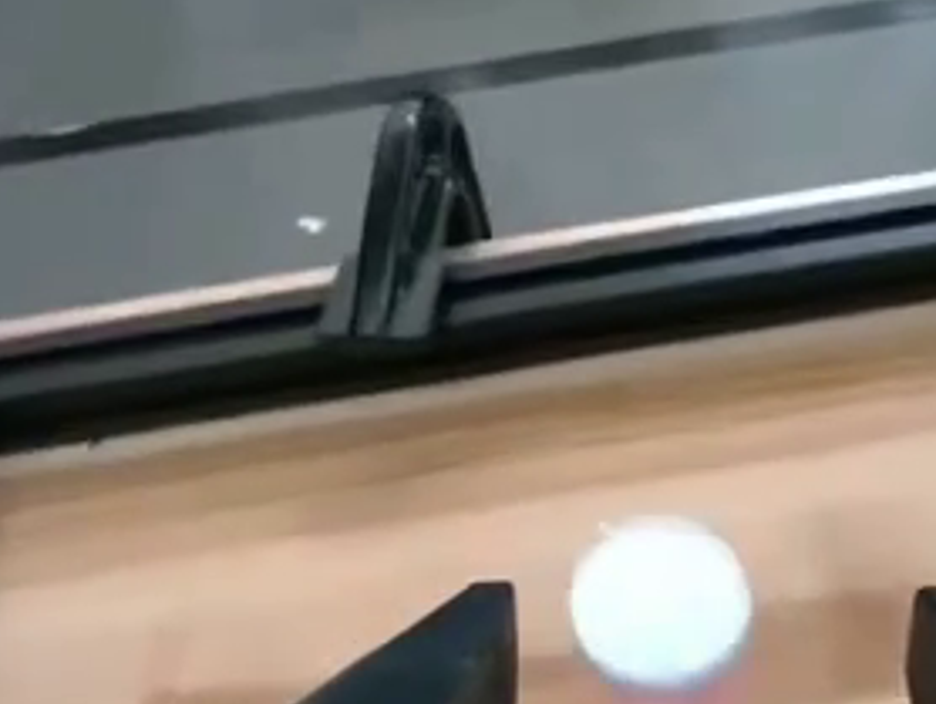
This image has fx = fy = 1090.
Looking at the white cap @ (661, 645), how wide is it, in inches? My estimate is 1.0 in.
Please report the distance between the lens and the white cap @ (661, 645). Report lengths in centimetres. I'd estimate 14.9 cm.
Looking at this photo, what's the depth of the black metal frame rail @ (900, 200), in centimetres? Around 26.2 cm.
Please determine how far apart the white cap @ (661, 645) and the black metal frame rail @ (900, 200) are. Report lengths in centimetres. Around 15.5 cm, point to point.
